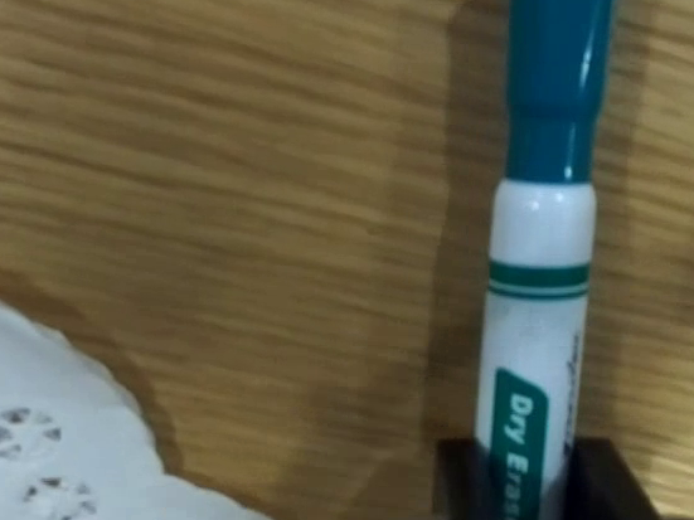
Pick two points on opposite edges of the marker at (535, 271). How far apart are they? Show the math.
Real size ≈ 1.6 cm
Edges: (490, 267), (589, 277)
Apparent size = √((589 − 490)² + (277 − 267)²) = 100 px
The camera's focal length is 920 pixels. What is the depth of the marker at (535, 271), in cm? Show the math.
Depth = focal length × real size / apparent size = 920 × 1.6 / 100 = 14.7 cm
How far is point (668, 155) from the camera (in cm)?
16.2
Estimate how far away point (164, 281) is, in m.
0.169
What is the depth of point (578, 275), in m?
0.151
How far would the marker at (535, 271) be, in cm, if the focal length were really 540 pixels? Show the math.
Depth = focal length × real size / apparent size = 540 × 1.6 / 100 = 8.6 cm
